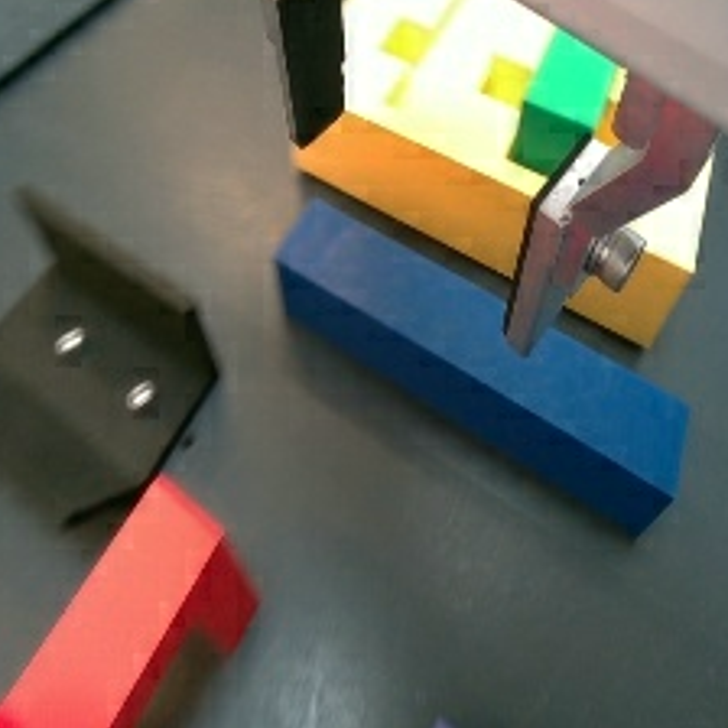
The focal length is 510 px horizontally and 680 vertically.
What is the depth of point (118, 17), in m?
0.416
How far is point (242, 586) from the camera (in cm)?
19.4
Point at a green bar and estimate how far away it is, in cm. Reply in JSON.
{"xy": [563, 99], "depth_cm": 24.6}
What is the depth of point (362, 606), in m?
0.218
